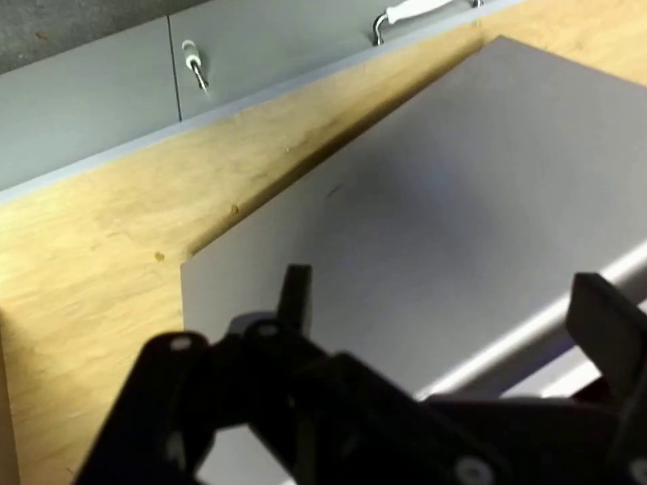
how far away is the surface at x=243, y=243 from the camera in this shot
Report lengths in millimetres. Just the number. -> 503
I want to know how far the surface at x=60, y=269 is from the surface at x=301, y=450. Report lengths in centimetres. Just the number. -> 50.0
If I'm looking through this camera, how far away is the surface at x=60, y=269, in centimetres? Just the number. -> 52.1
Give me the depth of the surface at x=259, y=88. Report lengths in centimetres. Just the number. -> 49.7
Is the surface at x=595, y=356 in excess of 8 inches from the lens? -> Nope
